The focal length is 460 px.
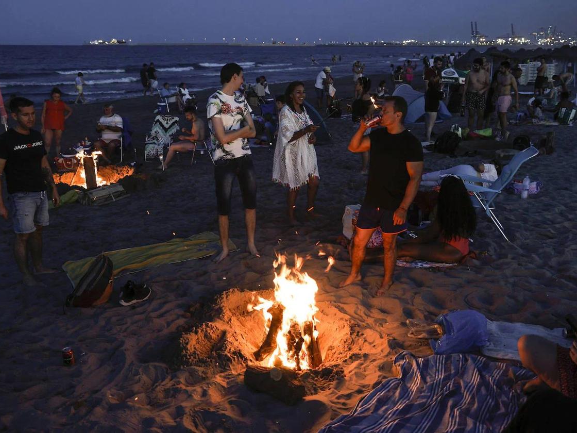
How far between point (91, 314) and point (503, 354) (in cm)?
375

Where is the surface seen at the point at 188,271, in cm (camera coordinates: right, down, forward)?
(-118, 65, 536)

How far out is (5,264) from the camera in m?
5.72

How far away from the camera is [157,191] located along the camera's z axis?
877cm

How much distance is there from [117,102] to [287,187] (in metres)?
19.8

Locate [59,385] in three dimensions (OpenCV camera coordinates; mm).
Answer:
(-1739, 1281, 3453)

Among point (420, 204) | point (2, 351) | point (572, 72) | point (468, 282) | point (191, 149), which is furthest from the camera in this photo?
point (572, 72)

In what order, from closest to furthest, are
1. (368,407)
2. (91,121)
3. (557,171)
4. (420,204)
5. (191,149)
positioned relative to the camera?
(368,407), (420,204), (557,171), (191,149), (91,121)

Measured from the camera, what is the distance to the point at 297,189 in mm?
6345

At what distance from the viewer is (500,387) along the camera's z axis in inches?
125

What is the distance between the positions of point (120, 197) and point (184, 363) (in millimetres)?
5457

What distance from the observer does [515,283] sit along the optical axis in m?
4.83

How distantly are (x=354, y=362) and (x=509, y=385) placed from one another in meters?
1.14

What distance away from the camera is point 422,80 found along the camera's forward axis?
34487 millimetres

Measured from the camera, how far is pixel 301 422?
3.06m

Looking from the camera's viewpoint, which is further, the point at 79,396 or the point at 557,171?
the point at 557,171

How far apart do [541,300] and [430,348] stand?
149 centimetres

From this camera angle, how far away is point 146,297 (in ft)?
15.6

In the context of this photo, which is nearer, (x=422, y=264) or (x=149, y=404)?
(x=149, y=404)

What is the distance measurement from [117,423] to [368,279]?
114 inches

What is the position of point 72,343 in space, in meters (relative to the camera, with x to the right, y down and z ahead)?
(-1.91, 1.12, 4.02)

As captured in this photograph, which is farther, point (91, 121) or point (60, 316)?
point (91, 121)

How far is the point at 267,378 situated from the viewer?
331 cm
